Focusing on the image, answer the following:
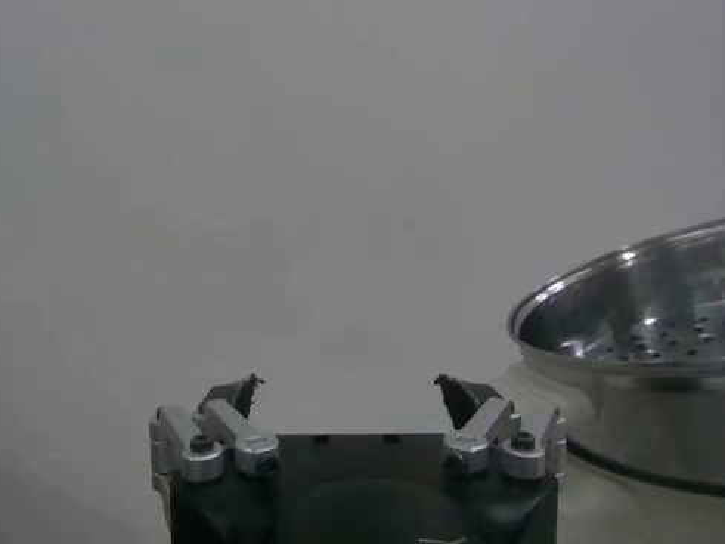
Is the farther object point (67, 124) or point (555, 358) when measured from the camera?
point (67, 124)

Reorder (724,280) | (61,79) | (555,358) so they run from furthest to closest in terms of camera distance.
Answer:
(61,79) → (724,280) → (555,358)

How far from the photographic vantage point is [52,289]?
22.32 inches

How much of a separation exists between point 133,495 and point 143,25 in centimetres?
58.4

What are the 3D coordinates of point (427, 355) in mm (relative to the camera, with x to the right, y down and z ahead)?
(82, 107, 633)

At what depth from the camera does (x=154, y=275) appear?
0.579 meters

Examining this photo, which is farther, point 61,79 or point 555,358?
point 61,79

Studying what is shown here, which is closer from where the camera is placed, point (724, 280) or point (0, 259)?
point (724, 280)

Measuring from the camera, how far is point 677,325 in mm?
442

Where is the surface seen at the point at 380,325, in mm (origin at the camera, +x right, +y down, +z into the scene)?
(21, 68, 620)

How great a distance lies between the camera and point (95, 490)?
1.970 feet

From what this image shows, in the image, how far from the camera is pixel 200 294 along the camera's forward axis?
0.588 meters

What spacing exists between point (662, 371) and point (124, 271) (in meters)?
0.548

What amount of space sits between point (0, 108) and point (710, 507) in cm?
73.6

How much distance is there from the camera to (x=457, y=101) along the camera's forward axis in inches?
23.52

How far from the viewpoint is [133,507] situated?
0.609 m

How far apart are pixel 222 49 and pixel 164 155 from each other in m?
0.142

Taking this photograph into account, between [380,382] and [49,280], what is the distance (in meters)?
0.433

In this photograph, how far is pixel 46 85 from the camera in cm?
54.0

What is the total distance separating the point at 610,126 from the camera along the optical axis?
0.625 meters

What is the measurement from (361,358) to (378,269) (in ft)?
0.379

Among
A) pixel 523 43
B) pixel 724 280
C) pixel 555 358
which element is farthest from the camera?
pixel 523 43

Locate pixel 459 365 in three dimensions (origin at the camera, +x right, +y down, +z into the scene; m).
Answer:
(0.124, 0.121, 0.640)
